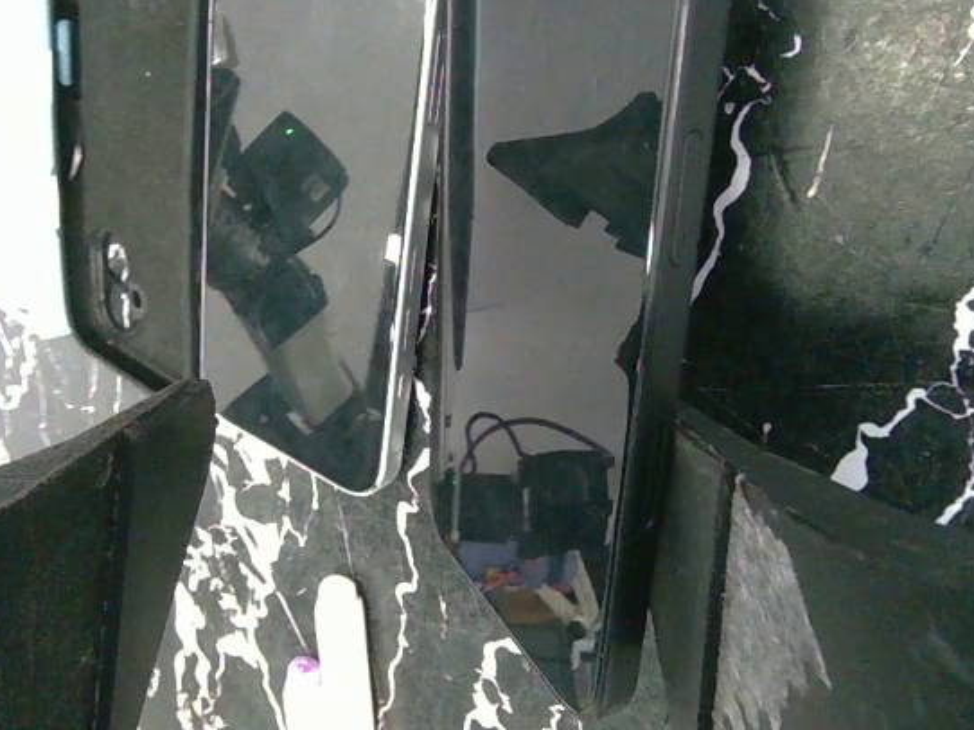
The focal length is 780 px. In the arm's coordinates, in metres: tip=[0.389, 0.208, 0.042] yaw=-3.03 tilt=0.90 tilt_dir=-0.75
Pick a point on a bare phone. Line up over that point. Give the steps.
Bare phone: at (320, 173)
Spot straight below the gripper: (500, 363)
Offset right in the picture ~ -0.046 m
Offset up in the picture ~ 0.039 m
Picture right, in the arm's axes = (cos(yaw), sin(yaw)) = (cos(-3.03), sin(-3.03)) = (-0.994, -0.111)
Picture up, in the arm's axes = (-sin(yaw), cos(yaw)) = (0.111, -0.994)
Move = offset right * picture right + offset up * picture up = -0.046 * (-0.994, -0.111) + 0.039 * (0.111, -0.994) = (0.050, -0.034) m
Goal = tip + move = (0.389, 0.208) + (0.050, -0.034) = (0.439, 0.174) m
Length of the move = sqrt(0.050**2 + (-0.034)**2) = 0.060 m
Lined up before the move (within 0.02 m)? 0.060 >= 0.02, so no
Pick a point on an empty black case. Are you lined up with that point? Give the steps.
Empty black case: at (123, 119)
Spot straight below the gripper: (500, 363)
Offset right in the picture ~ -0.135 m
Offset up in the picture ~ 0.052 m
Picture right, in the arm's axes = (cos(yaw), sin(yaw)) = (cos(-3.03), sin(-3.03)) = (-0.994, -0.111)
Picture up, in the arm's axes = (-sin(yaw), cos(yaw)) = (0.111, -0.994)
Move = offset right * picture right + offset up * picture up = -0.135 * (-0.994, -0.111) + 0.052 * (0.111, -0.994) = (0.140, -0.037) m
Goal = tip + move = (0.389, 0.208) + (0.140, -0.037) = (0.529, 0.171) m
Length of the move = sqrt(0.140**2 + (-0.037)**2) = 0.145 m
Lined up (within 0.02 m)? 0.145 >= 0.02, so no
